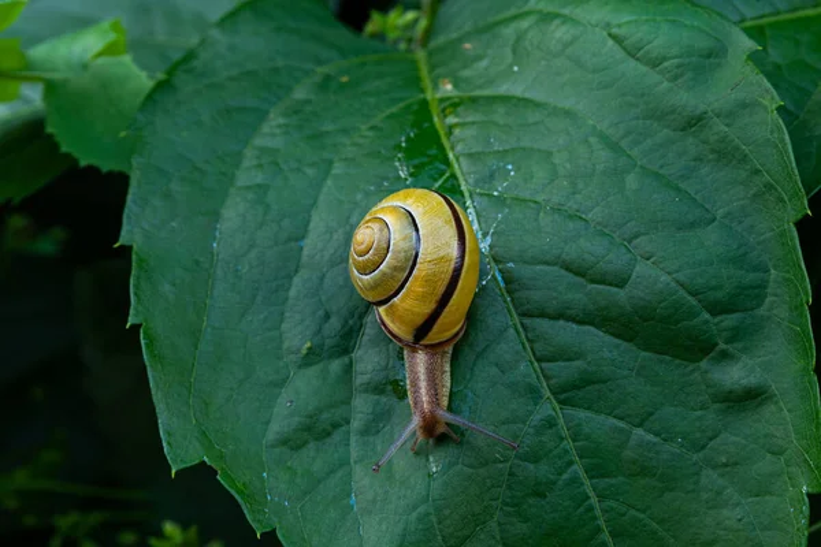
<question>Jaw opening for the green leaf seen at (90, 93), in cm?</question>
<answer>2.2 cm</answer>
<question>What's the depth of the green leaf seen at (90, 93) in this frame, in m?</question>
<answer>0.182 m</answer>
